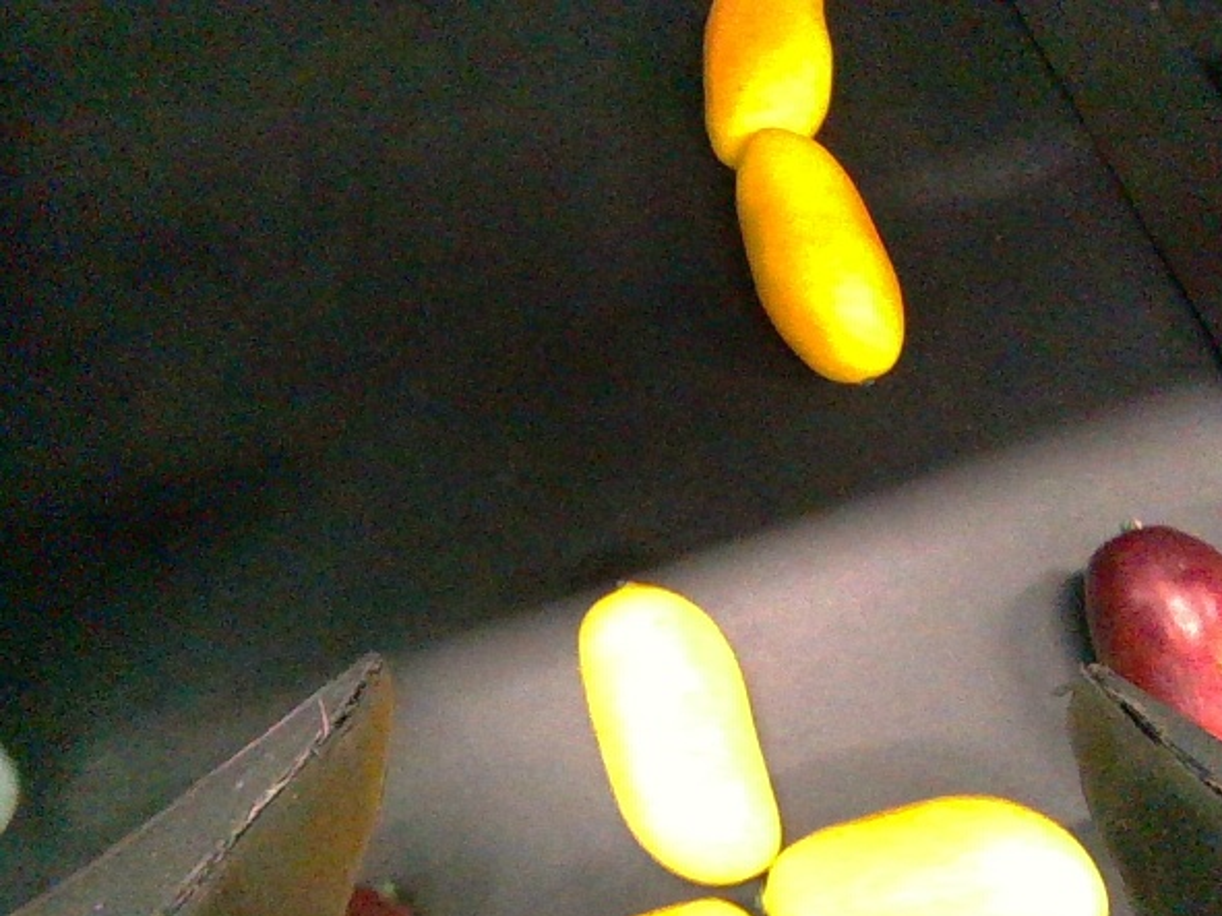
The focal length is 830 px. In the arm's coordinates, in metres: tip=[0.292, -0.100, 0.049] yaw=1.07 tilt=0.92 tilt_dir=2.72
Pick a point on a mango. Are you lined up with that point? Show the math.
Mango: pixel (677, 728)
Where the gripper would land if lowered vertically: (735, 796)
Error right in the image ~ -0.021 m
Error up in the image ~ 0.022 m
Image right, in the arm's axes = (cos(yaw), sin(yaw)) = (cos(1.07), sin(1.07)) = (0.480, 0.877)
Image up, in the arm's axes = (-sin(yaw), cos(yaw)) = (-0.877, 0.480)
Move = error right * image right + error up * image up = -0.021 * (0.480, 0.877) + 0.022 * (-0.877, 0.480) = (-0.029, -0.008) m
Goal = tip + move = (0.292, -0.100) + (-0.029, -0.008) = (0.263, -0.108) m
Length of the move = sqrt((-0.029)**2 + (-0.008)**2) = 0.030 m
Lined up (within 0.02 m)? 0.030 >= 0.02, so no
